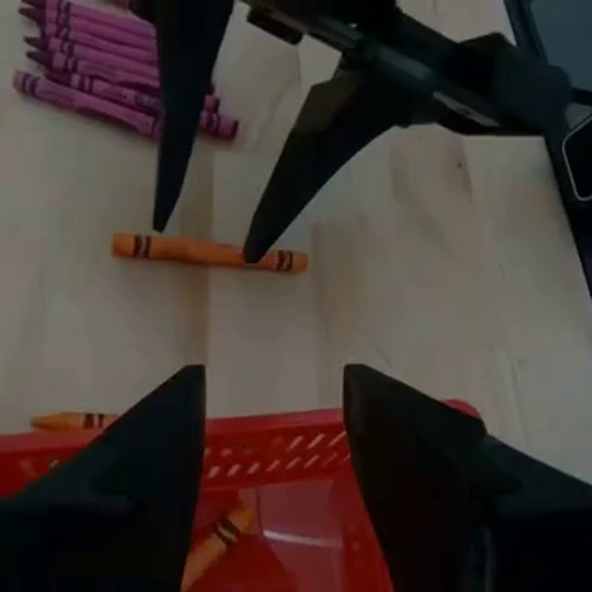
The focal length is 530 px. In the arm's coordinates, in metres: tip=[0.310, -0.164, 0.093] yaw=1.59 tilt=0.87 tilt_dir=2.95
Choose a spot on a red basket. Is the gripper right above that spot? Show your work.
Red basket: at (277, 467)
Spot straight below the gripper: (227, 450)
Error right in the image ~ 0.023 m
Error up in the image ~ 0.001 m
Image right, in the arm's axes = (cos(yaw), sin(yaw)) = (cos(1.59), sin(1.59)) = (-0.019, 1.000)
Image up, in the arm's axes = (-sin(yaw), cos(yaw)) = (-1.000, -0.019)
Move = error right * image right + error up * image up = 0.023 * (-0.019, 1.000) + 0.001 * (-1.000, -0.019) = (-0.001, 0.023) m
Target = tip + move = (0.310, -0.164) + (-0.001, 0.023) = (0.309, -0.141) m
Distance to move = sqrt((-0.001)**2 + 0.023**2) = 0.023 m
Lined up (within 0.02 m)? 0.023 >= 0.02, so no
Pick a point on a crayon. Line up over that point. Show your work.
Crayon: at (196, 252)
Spot straight below the gripper: (227, 450)
Error right in the image ~ -0.006 m
Error up in the image ~ 0.090 m
Image right, in the arm's axes = (cos(yaw), sin(yaw)) = (cos(1.59), sin(1.59)) = (-0.019, 1.000)
Image up, in the arm's axes = (-sin(yaw), cos(yaw)) = (-1.000, -0.019)
Move = error right * image right + error up * image up = -0.006 * (-0.019, 1.000) + 0.090 * (-1.000, -0.019) = (-0.090, -0.008) m
Target = tip + move = (0.310, -0.164) + (-0.090, -0.008) = (0.220, -0.172) m
Distance to move = sqrt((-0.090)**2 + (-0.008)**2) = 0.090 m
Already lined up (within 0.02 m)? 0.090 >= 0.02, so no
